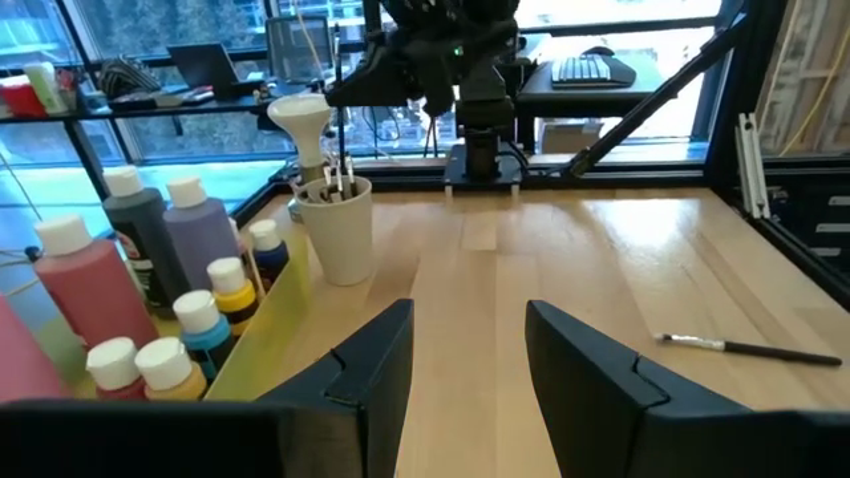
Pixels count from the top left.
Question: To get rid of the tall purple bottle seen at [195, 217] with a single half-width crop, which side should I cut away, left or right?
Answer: left

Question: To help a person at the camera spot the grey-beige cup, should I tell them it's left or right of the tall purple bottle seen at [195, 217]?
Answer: right

